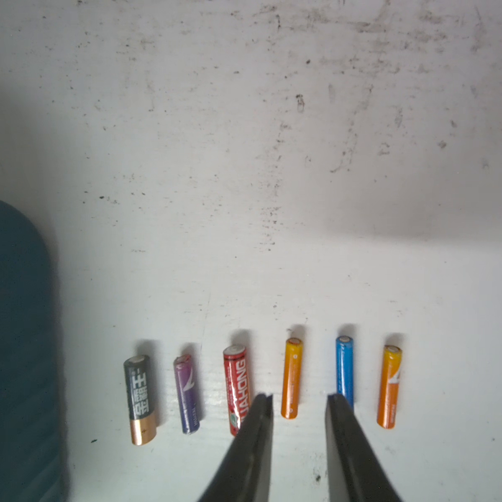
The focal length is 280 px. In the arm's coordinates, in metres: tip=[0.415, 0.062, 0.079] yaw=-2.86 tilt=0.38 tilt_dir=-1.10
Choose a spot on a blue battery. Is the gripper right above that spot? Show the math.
Blue battery: pixel (343, 342)
Spot straight below the gripper: (302, 330)
Offset right in the image ~ 0.024 m
Offset up in the image ~ -0.004 m
Image right, in the arm's axes = (cos(yaw), sin(yaw)) = (cos(-2.86), sin(-2.86)) = (-0.961, -0.278)
Image up, in the arm's axes = (-sin(yaw), cos(yaw)) = (0.278, -0.961)
Move = offset right * image right + offset up * image up = 0.024 * (-0.961, -0.278) + (-0.004) * (0.278, -0.961) = (-0.024, -0.003) m
Goal = tip + move = (0.415, 0.062) + (-0.024, -0.003) = (0.391, 0.059) m
Length of the move = sqrt((-0.024)**2 + (-0.003)**2) = 0.024 m
Lined up (within 0.02 m)? 0.024 >= 0.02, so no
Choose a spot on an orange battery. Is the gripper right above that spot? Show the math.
Orange battery: pixel (393, 354)
Spot straight below the gripper: (302, 330)
Offset right in the image ~ 0.052 m
Offset up in the image ~ -0.009 m
Image right, in the arm's axes = (cos(yaw), sin(yaw)) = (cos(-2.86), sin(-2.86)) = (-0.961, -0.278)
Image up, in the arm's axes = (-sin(yaw), cos(yaw)) = (0.278, -0.961)
Move = offset right * image right + offset up * image up = 0.052 * (-0.961, -0.278) + (-0.009) * (0.278, -0.961) = (-0.052, -0.006) m
Goal = tip + move = (0.415, 0.062) + (-0.052, -0.006) = (0.363, 0.056) m
Length of the move = sqrt((-0.052)**2 + (-0.006)**2) = 0.052 m
Lined up (within 0.02 m)? 0.052 >= 0.02, so no
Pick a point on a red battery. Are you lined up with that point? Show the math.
Red battery: pixel (237, 380)
Spot straight below the gripper: (302, 330)
Offset right in the image ~ -0.035 m
Offset up in the image ~ -0.025 m
Image right, in the arm's axes = (cos(yaw), sin(yaw)) = (cos(-2.86), sin(-2.86)) = (-0.961, -0.278)
Image up, in the arm's axes = (-sin(yaw), cos(yaw)) = (0.278, -0.961)
Move = offset right * image right + offset up * image up = -0.035 * (-0.961, -0.278) + (-0.025) * (0.278, -0.961) = (0.027, 0.034) m
Goal = tip + move = (0.415, 0.062) + (0.027, 0.034) = (0.442, 0.096) m
Length of the move = sqrt(0.027**2 + 0.034**2) = 0.043 m
Lined up (within 0.02 m)? 0.043 >= 0.02, so no
